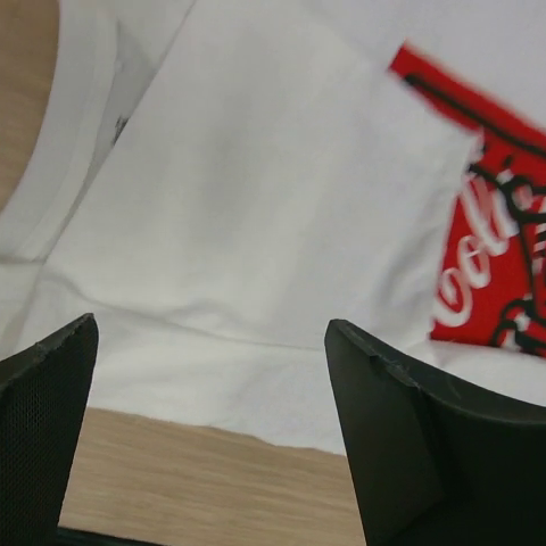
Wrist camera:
To remove the part of the Coca-Cola t-shirt at (495, 65) from the shot by discarding one half, right or left, which half goes?
right
In a left-to-right scan of the image, is the Coca-Cola t-shirt at (495, 65) met before or after the midpoint?
after
